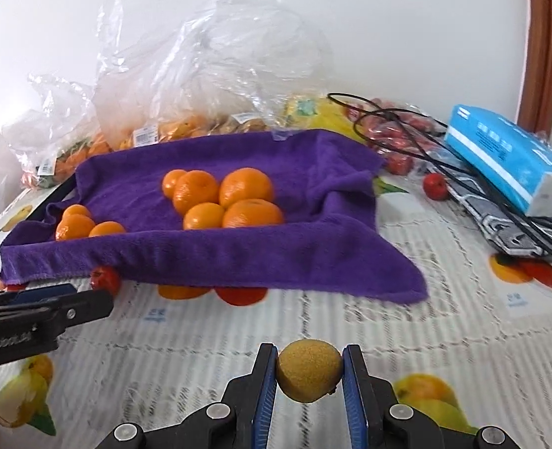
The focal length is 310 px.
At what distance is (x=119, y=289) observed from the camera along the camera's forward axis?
206 millimetres

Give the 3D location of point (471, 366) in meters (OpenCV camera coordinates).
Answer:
(0.106, 0.074, 0.129)

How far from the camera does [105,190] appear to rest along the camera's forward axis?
1.148ft

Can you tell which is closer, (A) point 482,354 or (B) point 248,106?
(A) point 482,354

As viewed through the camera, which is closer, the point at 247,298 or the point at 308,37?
the point at 247,298

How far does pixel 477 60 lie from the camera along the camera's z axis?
1.322ft

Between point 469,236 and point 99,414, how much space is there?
0.293 metres

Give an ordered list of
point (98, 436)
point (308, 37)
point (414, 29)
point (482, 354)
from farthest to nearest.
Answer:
point (414, 29) → point (308, 37) → point (482, 354) → point (98, 436)

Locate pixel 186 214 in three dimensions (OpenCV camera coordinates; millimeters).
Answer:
(-68, -9, 226)

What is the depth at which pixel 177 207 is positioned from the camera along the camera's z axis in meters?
0.251

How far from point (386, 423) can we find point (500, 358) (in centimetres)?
12.2

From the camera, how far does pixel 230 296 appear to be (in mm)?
192

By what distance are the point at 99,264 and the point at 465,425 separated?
0.256 m

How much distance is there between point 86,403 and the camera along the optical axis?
0.128 m

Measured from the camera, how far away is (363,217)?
0.219 metres

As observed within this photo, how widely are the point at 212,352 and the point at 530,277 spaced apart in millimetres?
233

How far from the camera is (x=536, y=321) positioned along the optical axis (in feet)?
0.462

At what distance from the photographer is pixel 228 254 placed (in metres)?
0.189

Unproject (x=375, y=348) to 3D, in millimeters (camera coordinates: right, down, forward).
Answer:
(53, 66, 149)

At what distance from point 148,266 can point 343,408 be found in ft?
0.508

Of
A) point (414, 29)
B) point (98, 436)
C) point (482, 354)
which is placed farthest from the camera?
point (414, 29)

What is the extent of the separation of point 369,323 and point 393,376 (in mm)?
37

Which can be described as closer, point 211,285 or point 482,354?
point 482,354
